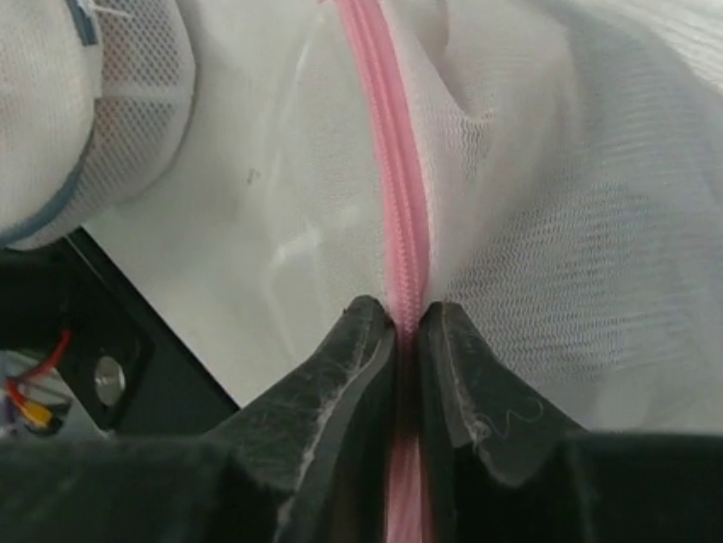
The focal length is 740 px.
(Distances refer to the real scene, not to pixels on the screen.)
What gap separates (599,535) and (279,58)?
0.39 m

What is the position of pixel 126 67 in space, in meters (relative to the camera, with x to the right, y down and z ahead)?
(-0.120, -0.105, 0.382)

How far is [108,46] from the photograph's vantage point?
366 millimetres

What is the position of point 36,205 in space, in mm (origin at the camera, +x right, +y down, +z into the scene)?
(-159, -33, 375)

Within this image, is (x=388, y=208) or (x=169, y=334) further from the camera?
(x=169, y=334)

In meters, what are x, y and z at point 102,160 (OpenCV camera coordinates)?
(-0.132, -0.057, 0.386)

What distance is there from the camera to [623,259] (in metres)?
0.19

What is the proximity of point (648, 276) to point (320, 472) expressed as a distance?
147 millimetres

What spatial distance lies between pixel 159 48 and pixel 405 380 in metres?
0.33

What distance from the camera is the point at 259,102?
40.3cm

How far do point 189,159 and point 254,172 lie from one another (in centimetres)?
5.7

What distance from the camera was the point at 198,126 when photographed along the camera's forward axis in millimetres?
435

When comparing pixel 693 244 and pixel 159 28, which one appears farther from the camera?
pixel 159 28

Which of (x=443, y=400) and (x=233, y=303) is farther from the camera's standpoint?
(x=233, y=303)

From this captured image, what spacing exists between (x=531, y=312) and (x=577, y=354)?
0.02 metres

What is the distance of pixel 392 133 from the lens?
14.3 centimetres

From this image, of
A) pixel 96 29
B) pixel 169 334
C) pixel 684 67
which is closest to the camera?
pixel 684 67

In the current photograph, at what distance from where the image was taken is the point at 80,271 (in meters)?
0.50

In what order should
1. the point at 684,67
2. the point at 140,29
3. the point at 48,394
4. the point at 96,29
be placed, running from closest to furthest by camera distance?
the point at 684,67, the point at 96,29, the point at 140,29, the point at 48,394

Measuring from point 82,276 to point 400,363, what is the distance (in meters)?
0.41

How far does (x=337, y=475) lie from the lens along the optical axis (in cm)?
7.6

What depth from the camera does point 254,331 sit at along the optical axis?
1.326 feet

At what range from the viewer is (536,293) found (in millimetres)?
173
